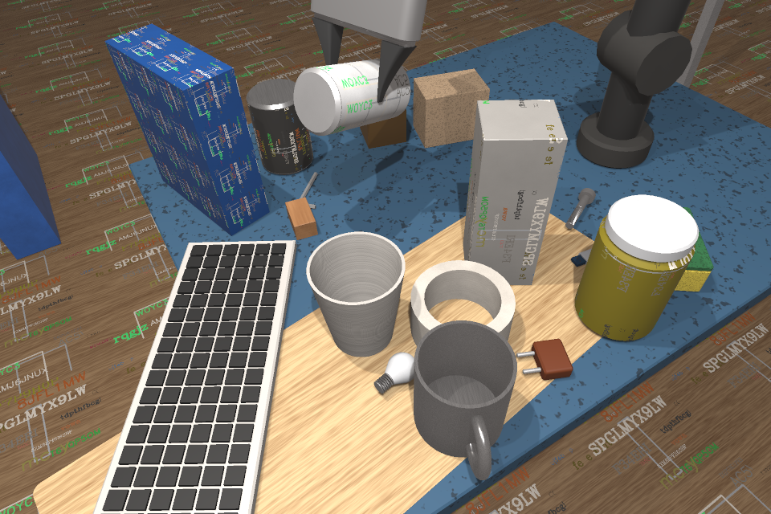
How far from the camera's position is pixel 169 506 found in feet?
1.445

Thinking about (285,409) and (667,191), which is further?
(667,191)

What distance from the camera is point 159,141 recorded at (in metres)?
0.675

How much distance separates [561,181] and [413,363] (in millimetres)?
363

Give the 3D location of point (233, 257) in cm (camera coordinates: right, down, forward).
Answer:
(-17.7, 0.0, 63.1)

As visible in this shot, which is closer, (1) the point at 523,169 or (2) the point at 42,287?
(1) the point at 523,169

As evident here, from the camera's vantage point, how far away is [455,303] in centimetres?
59.4

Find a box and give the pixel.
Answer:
(447, 106)

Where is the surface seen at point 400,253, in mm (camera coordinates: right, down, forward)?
(14, -3, 508)

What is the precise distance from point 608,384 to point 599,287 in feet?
0.305

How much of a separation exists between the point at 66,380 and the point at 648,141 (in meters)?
1.311

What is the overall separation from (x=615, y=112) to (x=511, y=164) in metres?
0.309

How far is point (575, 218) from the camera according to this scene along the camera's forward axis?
2.170 ft

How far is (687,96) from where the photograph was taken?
2.842 ft

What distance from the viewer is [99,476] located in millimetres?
476

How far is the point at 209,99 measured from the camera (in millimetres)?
560

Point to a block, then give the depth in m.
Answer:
[301, 218], 0.663 m

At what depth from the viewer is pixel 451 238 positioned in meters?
0.665

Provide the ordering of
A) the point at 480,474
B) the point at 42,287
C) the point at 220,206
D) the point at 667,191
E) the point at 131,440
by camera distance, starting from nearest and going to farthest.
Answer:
the point at 480,474
the point at 131,440
the point at 220,206
the point at 667,191
the point at 42,287
